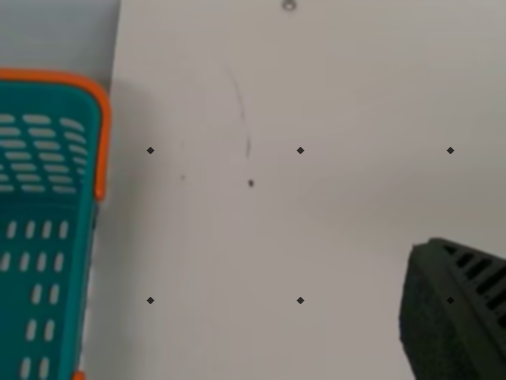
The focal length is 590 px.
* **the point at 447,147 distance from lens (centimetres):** 52.8
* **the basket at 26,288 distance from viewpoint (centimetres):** 59.1
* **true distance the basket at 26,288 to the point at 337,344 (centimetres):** 33.1
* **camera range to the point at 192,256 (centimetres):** 46.9
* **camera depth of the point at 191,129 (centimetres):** 52.5
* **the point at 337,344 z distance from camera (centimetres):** 44.1
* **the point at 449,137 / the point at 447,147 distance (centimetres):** 1.2
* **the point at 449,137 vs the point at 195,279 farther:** point at 449,137
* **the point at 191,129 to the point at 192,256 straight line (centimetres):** 12.0
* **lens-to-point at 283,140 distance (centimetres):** 52.4
